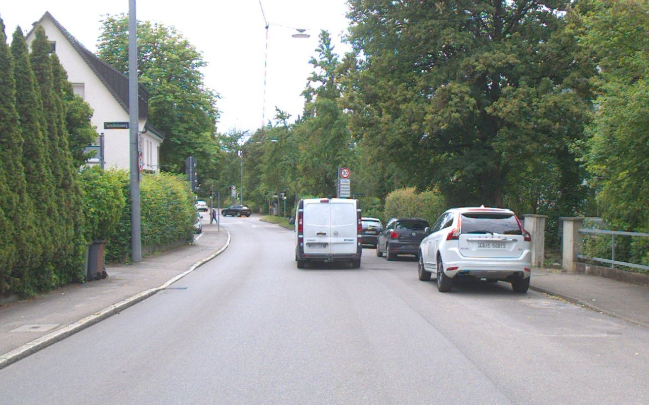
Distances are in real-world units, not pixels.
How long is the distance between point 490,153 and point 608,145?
1177 centimetres

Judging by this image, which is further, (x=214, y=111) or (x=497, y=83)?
(x=214, y=111)

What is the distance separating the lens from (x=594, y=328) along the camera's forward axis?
10.8m

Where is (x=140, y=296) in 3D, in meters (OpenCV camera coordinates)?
(-3.52, 1.72, 15.40)

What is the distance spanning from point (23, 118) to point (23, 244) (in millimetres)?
2337

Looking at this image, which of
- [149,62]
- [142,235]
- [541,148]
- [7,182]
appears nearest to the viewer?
[7,182]

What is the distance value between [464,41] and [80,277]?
1452cm

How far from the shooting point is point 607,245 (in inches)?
752

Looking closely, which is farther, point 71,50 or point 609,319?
point 71,50

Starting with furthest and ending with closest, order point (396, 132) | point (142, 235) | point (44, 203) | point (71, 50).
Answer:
point (71, 50) → point (396, 132) → point (142, 235) → point (44, 203)

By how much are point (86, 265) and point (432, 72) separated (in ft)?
46.7

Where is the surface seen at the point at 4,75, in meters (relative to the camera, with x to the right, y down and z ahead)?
(-5.36, -2.03, 13.61)

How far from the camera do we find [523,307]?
43.2 feet

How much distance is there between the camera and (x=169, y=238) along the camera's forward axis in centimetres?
3173

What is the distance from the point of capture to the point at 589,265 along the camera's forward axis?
62.4 feet

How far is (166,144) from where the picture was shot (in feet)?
203

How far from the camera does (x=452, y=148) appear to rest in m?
29.6

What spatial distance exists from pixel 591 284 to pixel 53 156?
1113cm

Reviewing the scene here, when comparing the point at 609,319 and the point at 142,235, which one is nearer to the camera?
the point at 609,319

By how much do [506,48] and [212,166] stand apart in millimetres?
39618

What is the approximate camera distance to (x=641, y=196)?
1821 centimetres

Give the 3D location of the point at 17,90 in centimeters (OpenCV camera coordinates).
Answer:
(-545, -190, 1442)

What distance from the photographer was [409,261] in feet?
86.3
